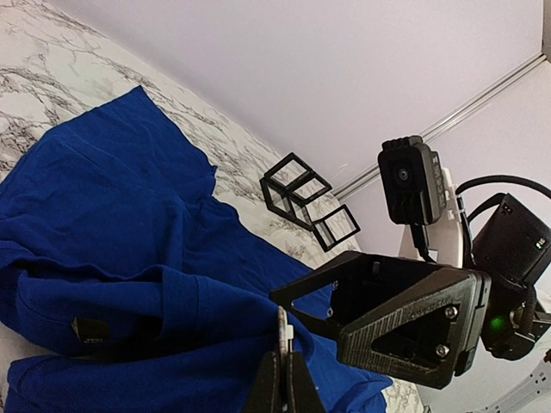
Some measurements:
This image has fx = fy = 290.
measured depth of the spot at 369,24 (cm): 50.5
lens-to-spot at 357,169 distance (cm): 90.2
the spot at 510,48 depth from viewpoint (cm): 61.2
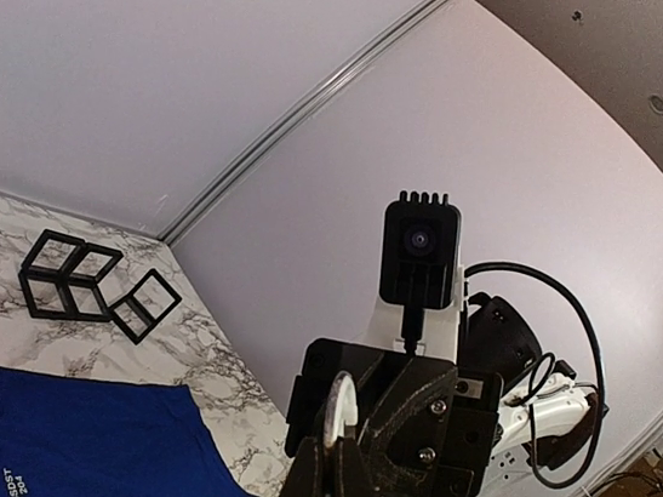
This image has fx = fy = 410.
measured depth of the spot at 234,268 (cm): 88.7
lens-to-spot at 353,303 distance (cm): 80.8
the spot at 409,267 depth from viewpoint (cm): 18.9
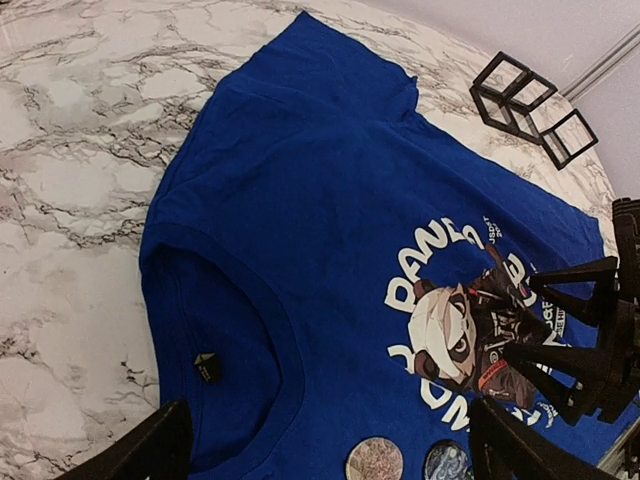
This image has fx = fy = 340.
measured depth of the spot at 505,196 (cm): 35.5
lens-to-spot at 91,282 distance (cm): 18.2
the spot at 142,348 depth from viewpoint (cm): 18.1
